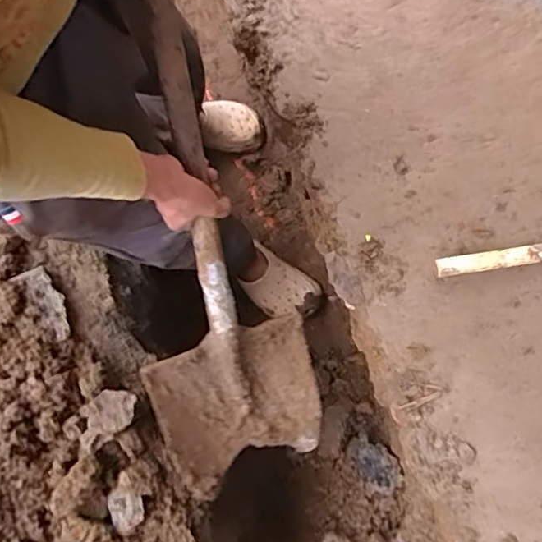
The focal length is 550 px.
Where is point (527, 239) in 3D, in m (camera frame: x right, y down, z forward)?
(0.366, -0.045, 0.722)

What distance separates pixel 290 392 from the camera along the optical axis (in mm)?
880

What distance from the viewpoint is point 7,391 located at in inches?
31.28

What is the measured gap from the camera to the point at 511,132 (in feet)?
2.381

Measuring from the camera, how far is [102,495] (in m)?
0.802

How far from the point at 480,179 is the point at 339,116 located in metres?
0.234

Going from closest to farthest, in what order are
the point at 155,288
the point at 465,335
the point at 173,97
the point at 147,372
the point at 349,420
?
the point at 173,97, the point at 465,335, the point at 147,372, the point at 155,288, the point at 349,420

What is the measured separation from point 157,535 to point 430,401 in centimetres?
41.7

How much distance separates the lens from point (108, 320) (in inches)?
34.25

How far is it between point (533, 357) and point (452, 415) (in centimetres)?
14.1

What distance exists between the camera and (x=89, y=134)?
1.835 ft

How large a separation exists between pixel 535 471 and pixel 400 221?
1.276ft

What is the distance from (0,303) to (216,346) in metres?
0.291

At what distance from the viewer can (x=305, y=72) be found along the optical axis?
32.97 inches

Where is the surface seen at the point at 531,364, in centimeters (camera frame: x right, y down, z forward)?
(36.1, 12.9, 71.2)

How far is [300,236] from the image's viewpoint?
1.252 meters

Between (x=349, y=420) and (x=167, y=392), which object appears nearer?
(x=167, y=392)

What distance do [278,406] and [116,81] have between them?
0.521m

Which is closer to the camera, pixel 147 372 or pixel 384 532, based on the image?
pixel 147 372

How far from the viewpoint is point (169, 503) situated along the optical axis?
82.4 centimetres

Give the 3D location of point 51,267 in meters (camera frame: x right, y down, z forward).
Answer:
(-0.302, -0.010, 0.855)

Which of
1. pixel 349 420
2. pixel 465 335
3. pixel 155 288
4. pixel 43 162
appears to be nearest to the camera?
pixel 43 162

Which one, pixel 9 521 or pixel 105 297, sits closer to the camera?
pixel 9 521
